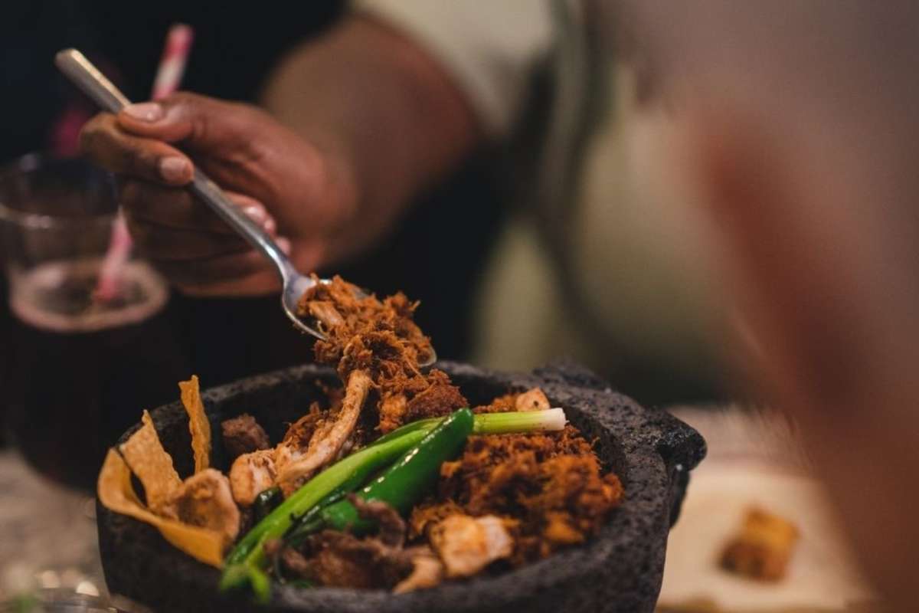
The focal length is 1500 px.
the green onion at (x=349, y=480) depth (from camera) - 17.0 in.
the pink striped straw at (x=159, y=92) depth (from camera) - 26.2 in.
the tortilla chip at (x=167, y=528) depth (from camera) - 16.1 in.
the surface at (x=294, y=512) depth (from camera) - 16.6 in.
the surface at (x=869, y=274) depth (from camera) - 19.3 in.
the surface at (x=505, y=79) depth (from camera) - 38.2 in.
